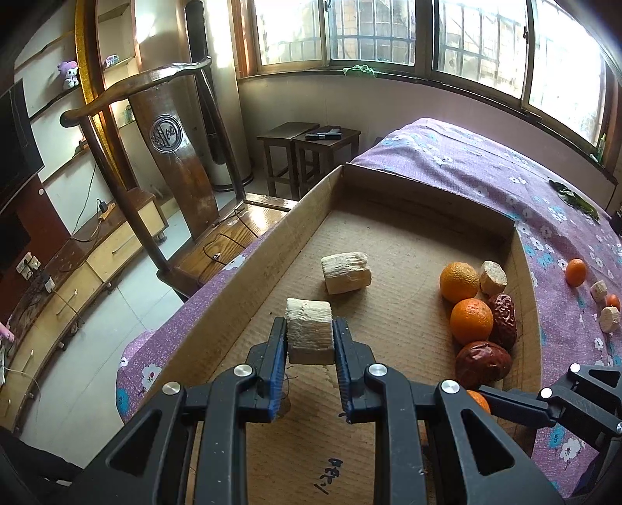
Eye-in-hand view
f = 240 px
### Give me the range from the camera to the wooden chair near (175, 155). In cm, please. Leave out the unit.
50

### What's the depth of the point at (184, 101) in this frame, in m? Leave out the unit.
1.25

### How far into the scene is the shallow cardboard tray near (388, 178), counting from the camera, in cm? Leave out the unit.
23

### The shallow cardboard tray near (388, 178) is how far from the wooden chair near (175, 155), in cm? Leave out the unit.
55

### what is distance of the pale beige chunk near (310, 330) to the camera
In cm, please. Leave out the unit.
10

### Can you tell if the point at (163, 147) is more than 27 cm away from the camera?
yes

